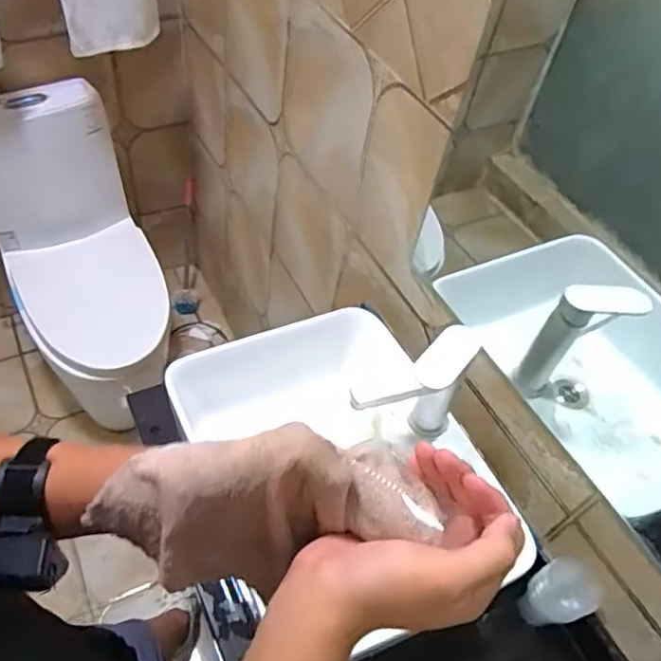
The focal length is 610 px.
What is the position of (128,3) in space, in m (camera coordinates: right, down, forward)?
(-0.430, -0.684, 1.282)

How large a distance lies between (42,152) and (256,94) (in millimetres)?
573

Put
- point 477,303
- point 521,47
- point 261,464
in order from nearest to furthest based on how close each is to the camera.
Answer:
point 261,464, point 477,303, point 521,47

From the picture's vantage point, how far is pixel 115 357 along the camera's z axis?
5.994 ft

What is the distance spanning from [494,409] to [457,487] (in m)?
0.54

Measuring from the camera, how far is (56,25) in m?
1.42

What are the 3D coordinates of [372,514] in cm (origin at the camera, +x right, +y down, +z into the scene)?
(2.3, 11.0, 35.9)

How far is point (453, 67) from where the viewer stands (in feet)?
2.57

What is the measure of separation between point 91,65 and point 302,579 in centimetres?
152.7

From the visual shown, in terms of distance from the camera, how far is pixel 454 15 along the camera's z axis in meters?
0.77

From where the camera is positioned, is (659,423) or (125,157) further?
(125,157)

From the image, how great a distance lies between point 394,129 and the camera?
3.058ft

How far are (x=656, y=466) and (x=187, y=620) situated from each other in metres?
0.99

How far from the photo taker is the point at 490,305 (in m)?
1.16

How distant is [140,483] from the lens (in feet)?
1.25

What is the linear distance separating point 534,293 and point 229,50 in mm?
889

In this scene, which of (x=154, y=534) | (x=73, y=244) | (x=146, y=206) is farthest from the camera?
(x=146, y=206)

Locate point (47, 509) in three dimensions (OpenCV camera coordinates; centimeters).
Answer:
(-19.3, 12.2, 38.4)

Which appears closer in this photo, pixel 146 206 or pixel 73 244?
pixel 73 244

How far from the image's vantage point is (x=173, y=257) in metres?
2.16

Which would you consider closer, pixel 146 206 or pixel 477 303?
pixel 477 303

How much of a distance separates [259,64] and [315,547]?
4.170 feet

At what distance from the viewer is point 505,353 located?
1.24m
